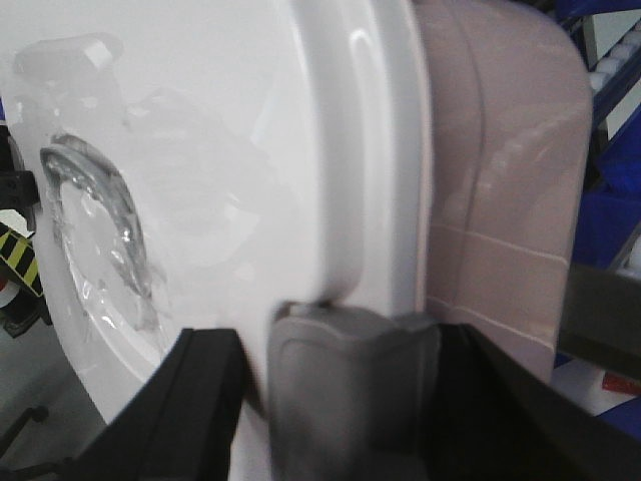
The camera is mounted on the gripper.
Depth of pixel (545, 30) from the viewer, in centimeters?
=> Pixel (545, 30) sits 11.2 centimeters from the camera.
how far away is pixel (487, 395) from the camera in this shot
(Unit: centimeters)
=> The estimated depth of pixel (487, 395) from the camera is 9.0 centimeters.
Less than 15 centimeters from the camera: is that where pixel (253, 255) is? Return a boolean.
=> true
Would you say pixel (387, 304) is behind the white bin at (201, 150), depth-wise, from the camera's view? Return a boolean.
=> false
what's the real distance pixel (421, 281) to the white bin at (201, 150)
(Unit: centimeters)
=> The distance of pixel (421, 281) from the white bin at (201, 150) is about 5.9 centimeters.
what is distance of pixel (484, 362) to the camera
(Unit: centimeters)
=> Relative to the camera, pixel (484, 362) sits at a depth of 9.4 centimeters.
